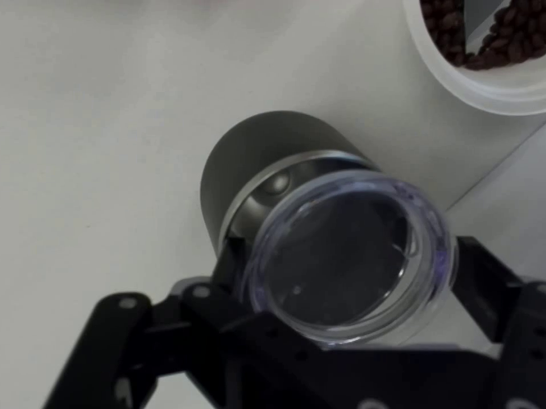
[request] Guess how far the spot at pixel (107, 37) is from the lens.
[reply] 222 mm.
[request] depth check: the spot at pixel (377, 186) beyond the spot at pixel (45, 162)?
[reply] No.
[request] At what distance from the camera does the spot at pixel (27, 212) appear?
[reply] 248 mm.
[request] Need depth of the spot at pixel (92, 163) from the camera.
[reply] 245 mm.
